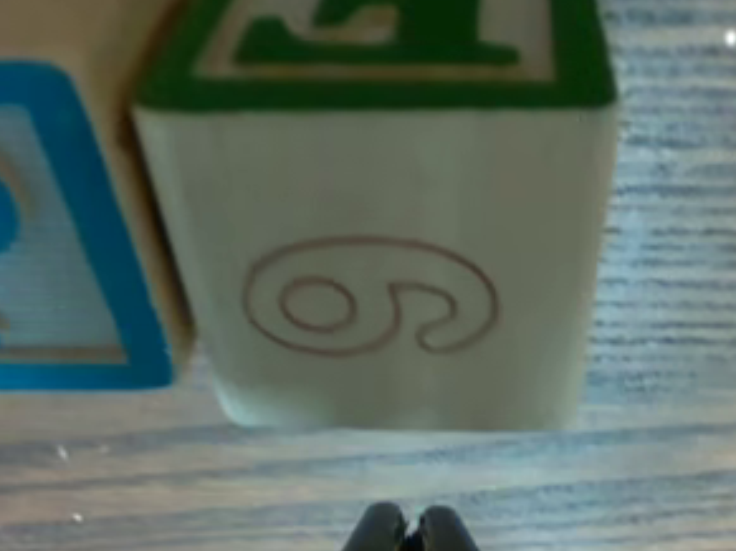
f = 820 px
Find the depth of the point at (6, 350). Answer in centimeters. 6.3
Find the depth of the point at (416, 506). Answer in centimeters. 12.9
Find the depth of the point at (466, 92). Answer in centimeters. 4.8
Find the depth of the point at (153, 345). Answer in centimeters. 6.2
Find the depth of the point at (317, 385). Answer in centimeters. 6.3
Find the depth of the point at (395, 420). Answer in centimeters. 6.5
